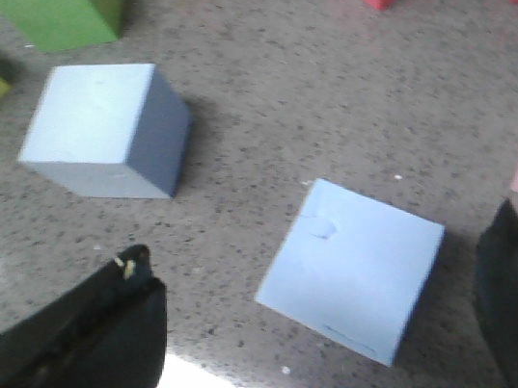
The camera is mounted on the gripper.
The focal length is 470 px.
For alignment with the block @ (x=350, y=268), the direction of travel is right.
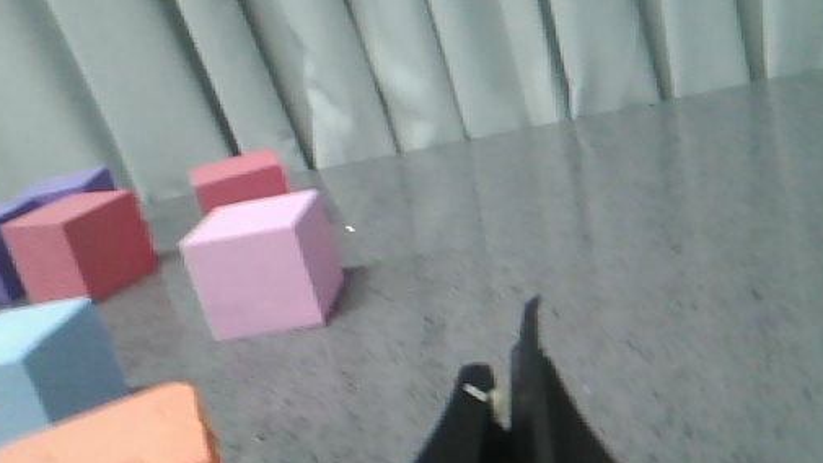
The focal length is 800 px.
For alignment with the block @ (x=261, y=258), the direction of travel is left.
